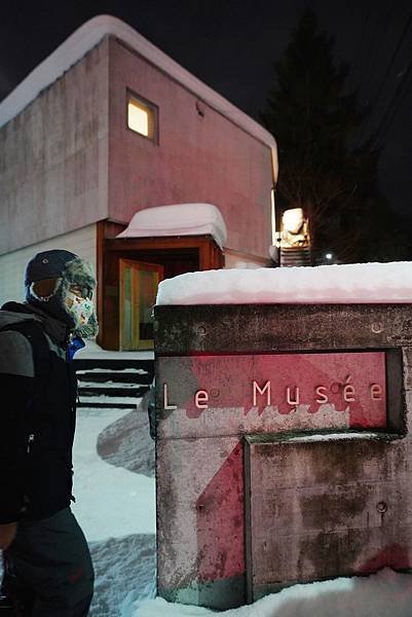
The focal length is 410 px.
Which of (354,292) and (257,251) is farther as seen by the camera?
(257,251)

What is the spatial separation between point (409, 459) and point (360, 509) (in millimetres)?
420

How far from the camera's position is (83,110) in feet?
35.7

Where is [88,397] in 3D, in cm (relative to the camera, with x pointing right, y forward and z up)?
(-213, 736, -161)

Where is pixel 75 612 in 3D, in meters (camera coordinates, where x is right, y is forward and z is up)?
(-0.54, 1.68, -1.26)

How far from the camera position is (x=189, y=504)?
235 cm

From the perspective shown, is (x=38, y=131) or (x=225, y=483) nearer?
(x=225, y=483)

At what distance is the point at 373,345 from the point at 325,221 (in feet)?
76.8

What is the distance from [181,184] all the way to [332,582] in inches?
461

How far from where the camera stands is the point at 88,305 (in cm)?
195

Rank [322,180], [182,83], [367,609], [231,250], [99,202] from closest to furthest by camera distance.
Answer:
[367,609]
[99,202]
[182,83]
[231,250]
[322,180]

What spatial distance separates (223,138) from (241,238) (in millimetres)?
3529

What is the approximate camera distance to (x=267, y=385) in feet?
8.14

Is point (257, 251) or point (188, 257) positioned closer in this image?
point (188, 257)

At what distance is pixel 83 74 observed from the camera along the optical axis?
10852 mm

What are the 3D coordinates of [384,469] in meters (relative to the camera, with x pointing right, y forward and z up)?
(1.06, 2.40, -0.95)

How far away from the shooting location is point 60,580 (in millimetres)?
1635

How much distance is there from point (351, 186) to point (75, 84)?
1981 centimetres

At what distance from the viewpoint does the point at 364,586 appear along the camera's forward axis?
228 centimetres

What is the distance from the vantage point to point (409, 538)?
2420 mm

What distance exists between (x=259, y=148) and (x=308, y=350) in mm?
15322

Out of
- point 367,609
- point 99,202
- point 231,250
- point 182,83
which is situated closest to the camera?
point 367,609

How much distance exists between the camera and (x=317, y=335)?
2.45 meters
